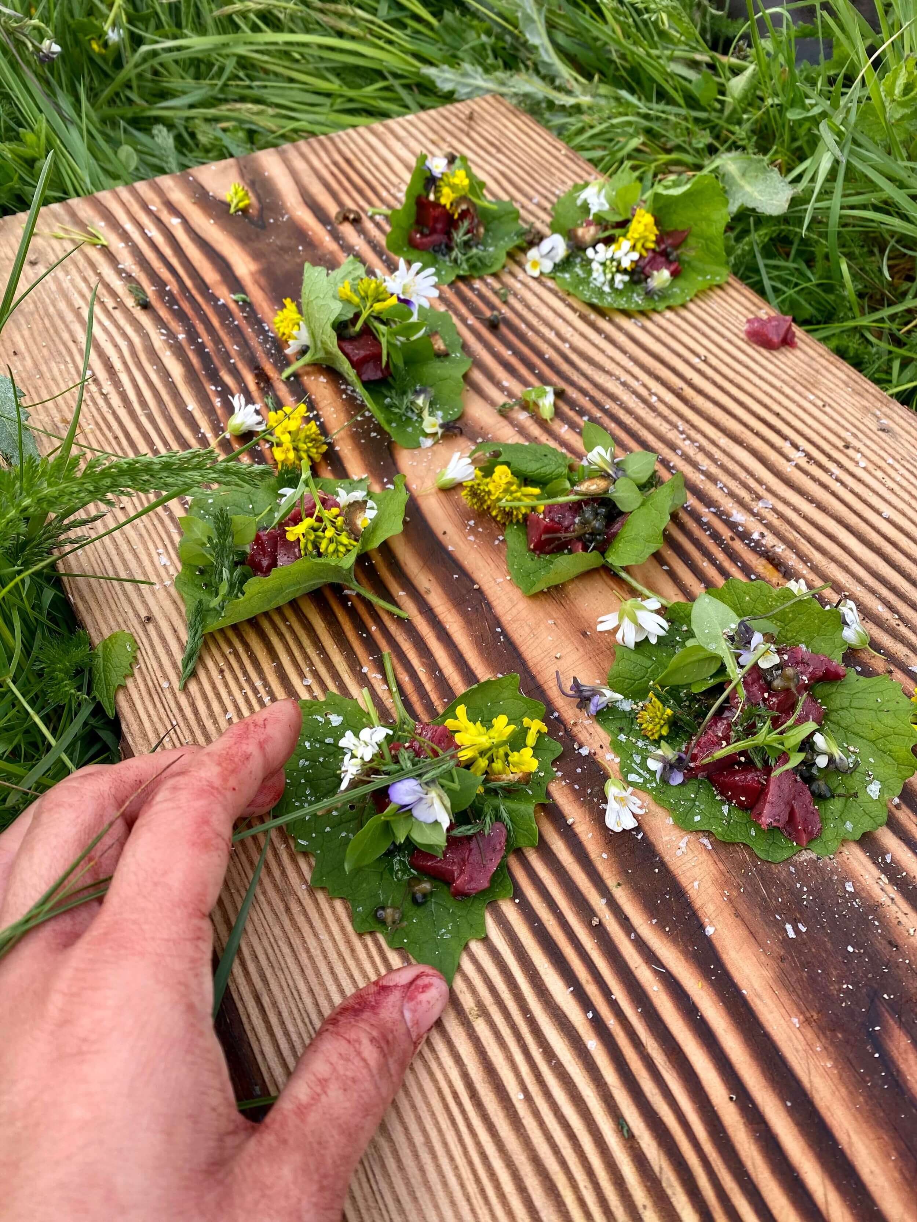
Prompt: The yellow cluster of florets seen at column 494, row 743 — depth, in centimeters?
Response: Roughly 33.5 centimeters.

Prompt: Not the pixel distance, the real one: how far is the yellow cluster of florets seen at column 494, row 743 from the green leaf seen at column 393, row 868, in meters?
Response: Roughly 0.042 meters.

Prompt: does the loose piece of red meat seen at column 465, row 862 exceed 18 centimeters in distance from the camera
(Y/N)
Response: Y

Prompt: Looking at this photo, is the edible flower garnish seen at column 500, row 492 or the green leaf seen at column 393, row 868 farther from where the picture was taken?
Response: It would be the edible flower garnish.

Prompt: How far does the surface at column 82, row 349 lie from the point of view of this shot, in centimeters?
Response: Roughly 43.9 centimeters from the viewpoint.

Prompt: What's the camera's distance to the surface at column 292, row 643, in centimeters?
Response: Maybe 38.2 centimeters.

